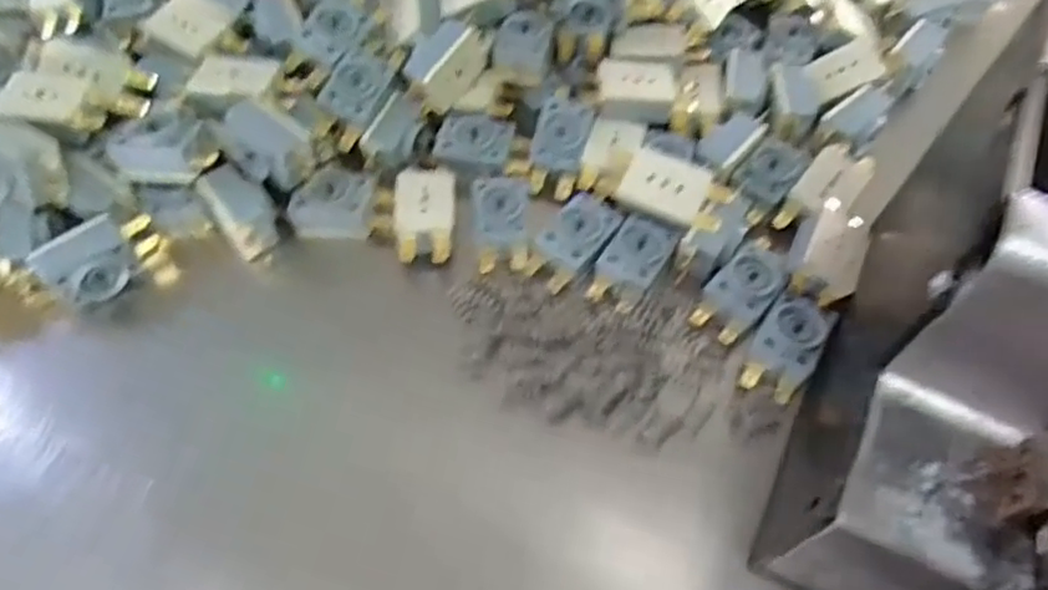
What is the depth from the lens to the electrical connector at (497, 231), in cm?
33.8
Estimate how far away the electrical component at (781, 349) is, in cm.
31.0
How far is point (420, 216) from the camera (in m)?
0.328
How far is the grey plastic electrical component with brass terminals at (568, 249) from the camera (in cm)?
33.4
